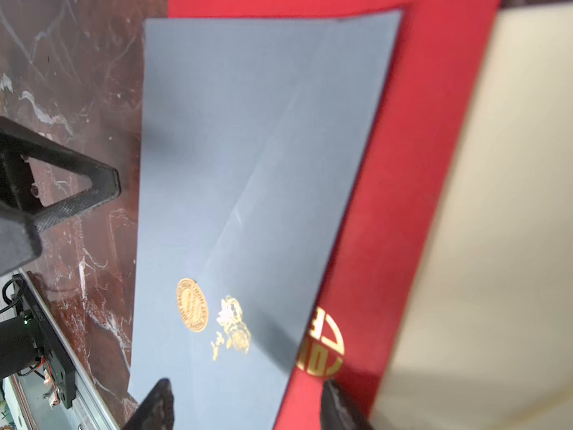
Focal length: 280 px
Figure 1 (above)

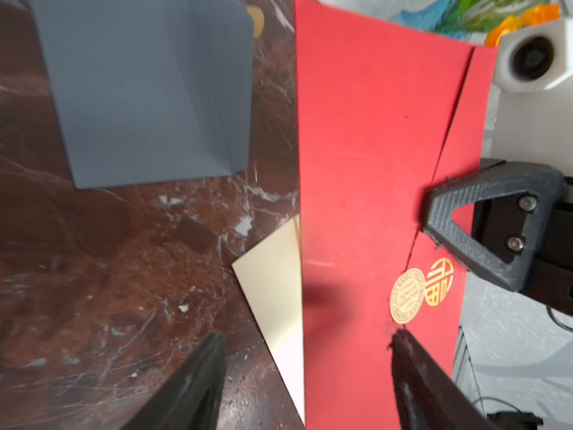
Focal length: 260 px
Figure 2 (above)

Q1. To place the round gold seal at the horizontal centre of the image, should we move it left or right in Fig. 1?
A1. right

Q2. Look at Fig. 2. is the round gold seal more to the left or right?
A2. right

